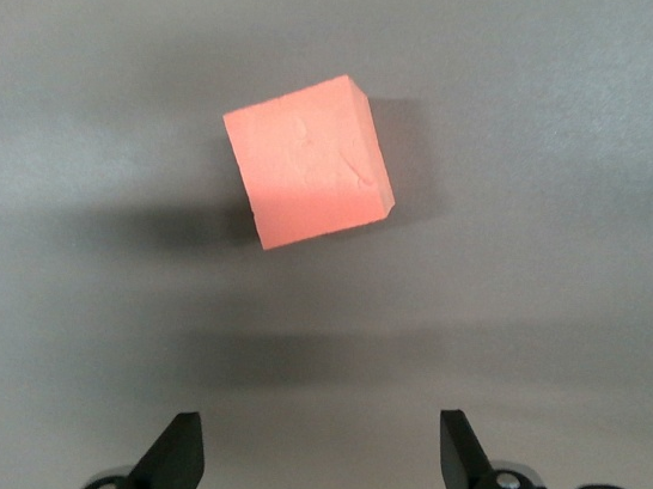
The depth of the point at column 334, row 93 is 19.2 cm.
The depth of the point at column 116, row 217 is 29.7 cm.
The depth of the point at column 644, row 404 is 24.6 cm.
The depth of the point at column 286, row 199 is 20.3 cm.
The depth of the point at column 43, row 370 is 32.6 cm.
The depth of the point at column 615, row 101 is 22.8 cm.
